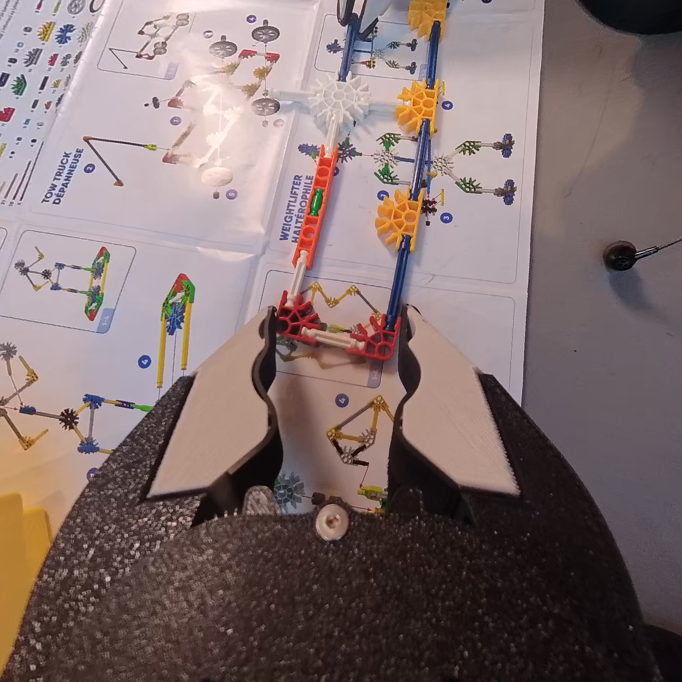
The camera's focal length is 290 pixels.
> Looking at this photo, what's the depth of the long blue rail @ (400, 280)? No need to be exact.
15 centimeters
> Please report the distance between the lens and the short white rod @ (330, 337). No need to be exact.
14 centimeters
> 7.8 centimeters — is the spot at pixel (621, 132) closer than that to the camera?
nope
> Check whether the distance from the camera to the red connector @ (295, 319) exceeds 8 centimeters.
yep
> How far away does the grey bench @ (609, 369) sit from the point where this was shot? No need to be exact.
14 centimeters
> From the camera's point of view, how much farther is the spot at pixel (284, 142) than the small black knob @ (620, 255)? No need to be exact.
3 centimeters
